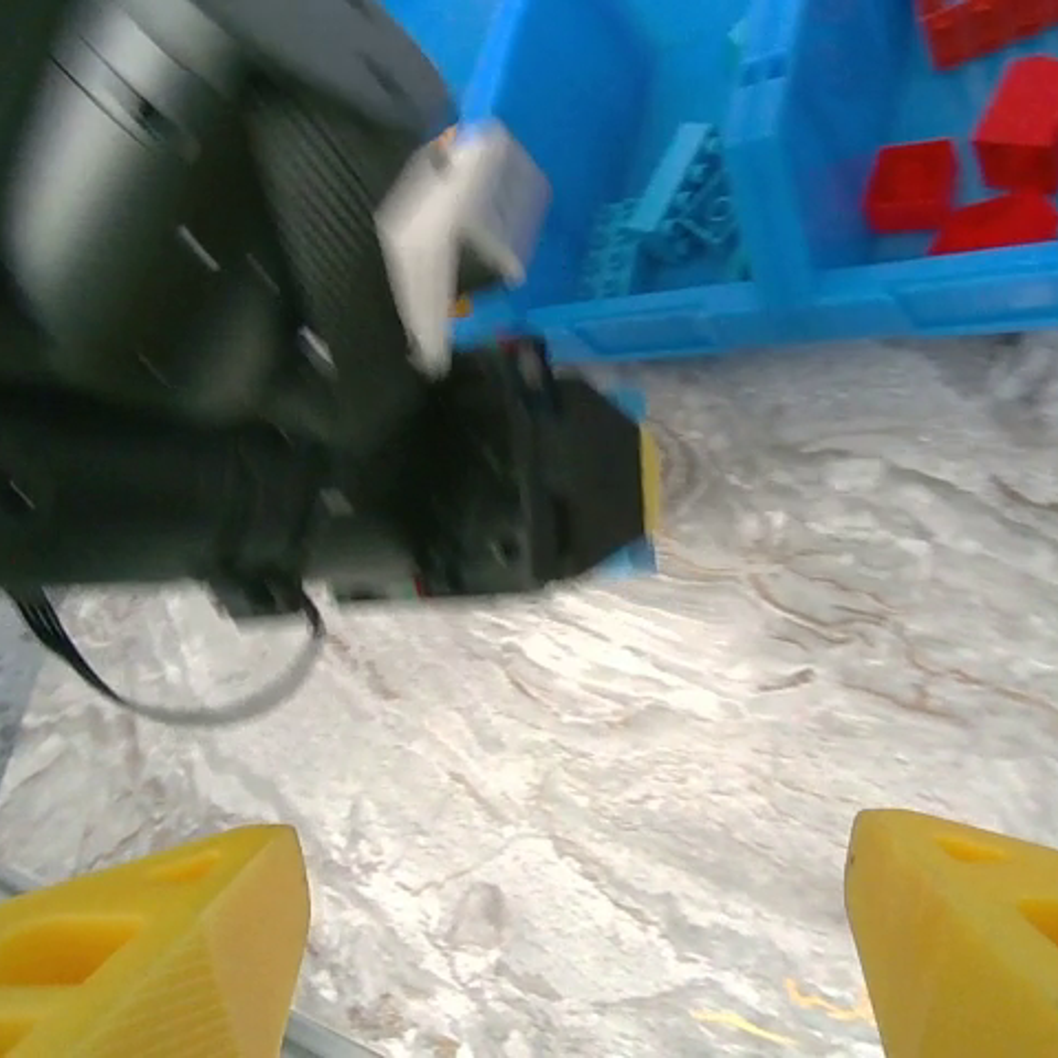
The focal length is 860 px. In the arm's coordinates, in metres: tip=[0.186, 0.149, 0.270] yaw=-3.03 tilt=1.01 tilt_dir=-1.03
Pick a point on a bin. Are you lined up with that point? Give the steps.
Bin: pixel (959, 283)
Spot straight below the gripper: (1003, 897)
Offset right in the image ≈ 0.038 m (measured in the arm's xy plane; from this camera angle, the point appears left of the landing spot)
Offset up in the image ≈ 0.202 m
Image right, in the arm's axes = (cos(yaw), sin(yaw)) = (cos(-3.03), sin(-3.03)) = (-0.994, -0.111)
Image up, in the arm's axes = (-sin(yaw), cos(yaw)) = (0.111, -0.994)
Move = offset right × image right + offset up × image up = 0.038 × (-0.994, -0.111) + 0.202 × (0.111, -0.994) = (-0.015, -0.205) m
Goal = tip + move = (0.186, 0.149) + (-0.015, -0.205) = (0.171, -0.056) m
Length of the move = √((-0.015)² + (-0.205)²) = 0.206 m
Lined up (within 0.02 m)? 0.206 ≥ 0.02, so no
